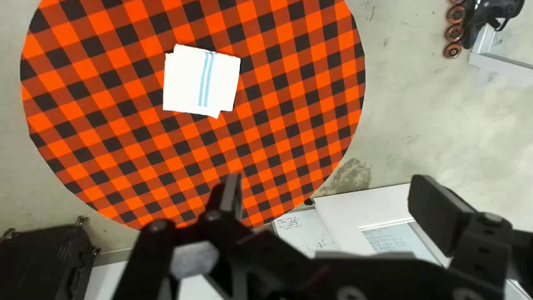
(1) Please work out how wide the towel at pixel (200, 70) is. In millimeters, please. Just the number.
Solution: 180
